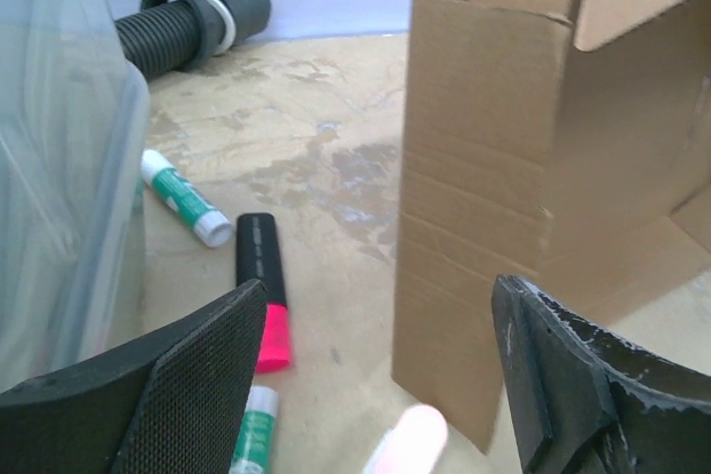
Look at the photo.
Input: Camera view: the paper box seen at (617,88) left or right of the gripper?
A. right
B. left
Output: A. right
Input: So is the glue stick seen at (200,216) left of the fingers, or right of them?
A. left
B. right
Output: A. left
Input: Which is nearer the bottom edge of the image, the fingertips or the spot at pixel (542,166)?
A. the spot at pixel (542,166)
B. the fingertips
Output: B. the fingertips
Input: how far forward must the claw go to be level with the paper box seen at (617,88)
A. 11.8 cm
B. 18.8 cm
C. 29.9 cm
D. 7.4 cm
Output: B. 18.8 cm
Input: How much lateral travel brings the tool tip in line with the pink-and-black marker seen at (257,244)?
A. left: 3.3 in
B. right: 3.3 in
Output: A. left: 3.3 in
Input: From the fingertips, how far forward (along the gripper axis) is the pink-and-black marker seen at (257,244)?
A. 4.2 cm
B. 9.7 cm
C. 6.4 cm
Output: B. 9.7 cm
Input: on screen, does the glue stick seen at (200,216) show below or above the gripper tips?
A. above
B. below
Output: A. above
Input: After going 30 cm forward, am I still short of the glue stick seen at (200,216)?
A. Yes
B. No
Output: B. No
